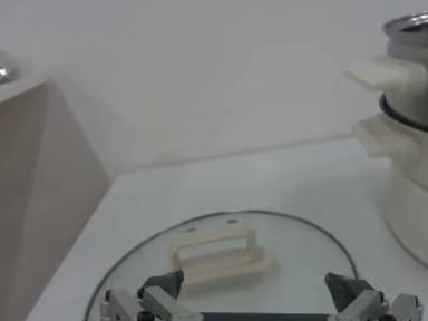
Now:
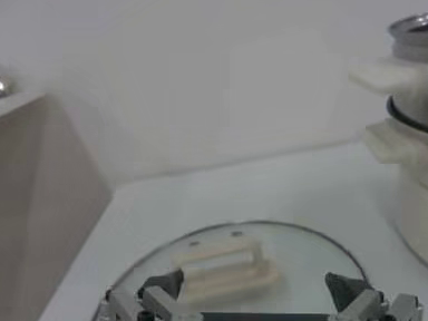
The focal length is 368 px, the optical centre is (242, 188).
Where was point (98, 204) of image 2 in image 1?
[96, 191]
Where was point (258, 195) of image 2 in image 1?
[253, 186]
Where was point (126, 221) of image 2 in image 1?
[124, 208]
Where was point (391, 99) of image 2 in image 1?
[384, 96]
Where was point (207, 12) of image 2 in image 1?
[209, 5]
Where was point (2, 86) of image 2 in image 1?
[5, 72]
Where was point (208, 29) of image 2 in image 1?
[210, 21]
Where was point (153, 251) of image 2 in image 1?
[150, 237]
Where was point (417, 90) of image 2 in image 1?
[407, 88]
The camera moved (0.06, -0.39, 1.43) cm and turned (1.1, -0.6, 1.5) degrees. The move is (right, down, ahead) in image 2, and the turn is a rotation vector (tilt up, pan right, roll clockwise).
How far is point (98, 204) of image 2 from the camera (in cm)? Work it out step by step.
Match in image 1: (96, 191)
Lens distortion: small
Without the rotation = (96, 191) rotated by (-1.1, 0.6, -1.5) degrees = (101, 202)
Disparity in x = 101 - 98 = 3 px, too small to triangulate
Depth ≈ 73.6 cm
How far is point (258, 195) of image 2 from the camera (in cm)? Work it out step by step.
Match in image 1: (253, 186)
Lens distortion: small
Without the rotation = (253, 186) rotated by (-1.1, 0.6, -1.5) degrees = (257, 193)
Disparity in y = 193 - 195 = -2 px, too small to triangulate
Depth ≈ 56.6 cm
